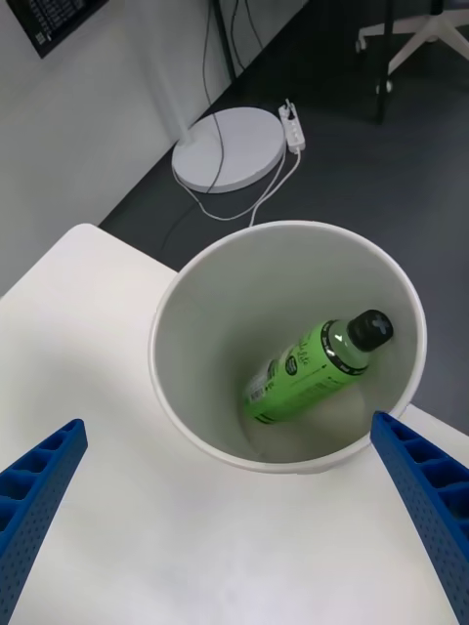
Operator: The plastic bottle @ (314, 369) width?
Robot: 5.8 cm
